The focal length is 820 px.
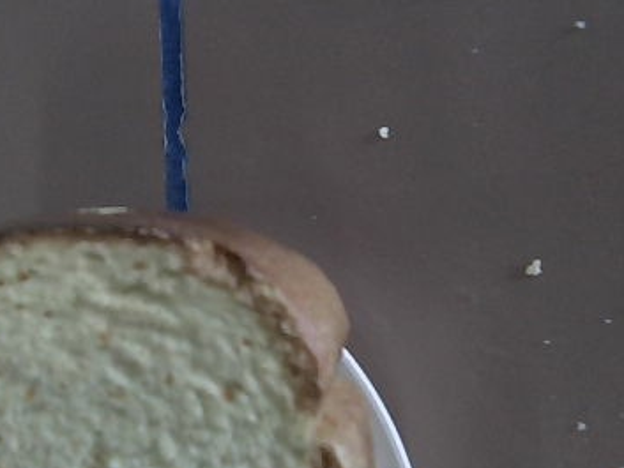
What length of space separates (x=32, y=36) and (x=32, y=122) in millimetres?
36

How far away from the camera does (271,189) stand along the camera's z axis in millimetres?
301

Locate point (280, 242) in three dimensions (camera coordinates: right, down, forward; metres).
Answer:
(-0.012, 0.003, 0.301)

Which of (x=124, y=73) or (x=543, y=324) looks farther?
(x=124, y=73)

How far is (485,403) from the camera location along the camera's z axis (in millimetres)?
282

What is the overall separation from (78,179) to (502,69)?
169 millimetres

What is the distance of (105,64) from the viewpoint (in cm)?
32.0

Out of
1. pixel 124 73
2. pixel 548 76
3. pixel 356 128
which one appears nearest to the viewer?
pixel 548 76

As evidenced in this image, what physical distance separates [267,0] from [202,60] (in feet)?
0.11

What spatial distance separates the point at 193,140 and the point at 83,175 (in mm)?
52

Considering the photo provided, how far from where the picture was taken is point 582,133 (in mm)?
266

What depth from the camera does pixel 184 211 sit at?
31.2 centimetres

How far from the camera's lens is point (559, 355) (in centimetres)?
27.3

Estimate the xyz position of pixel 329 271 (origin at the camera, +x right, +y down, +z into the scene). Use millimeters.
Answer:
(6, 13, 296)

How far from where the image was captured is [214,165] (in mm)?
307

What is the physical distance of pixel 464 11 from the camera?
0.28 m

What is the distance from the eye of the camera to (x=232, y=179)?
1.002 feet

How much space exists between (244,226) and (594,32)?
0.439 ft

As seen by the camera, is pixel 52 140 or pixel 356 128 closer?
pixel 356 128

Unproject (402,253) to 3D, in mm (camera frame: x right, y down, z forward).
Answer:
(31, 7, 287)

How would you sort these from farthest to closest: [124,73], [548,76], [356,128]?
[124,73] > [356,128] > [548,76]

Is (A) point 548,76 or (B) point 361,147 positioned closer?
(A) point 548,76

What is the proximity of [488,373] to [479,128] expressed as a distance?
8.2cm
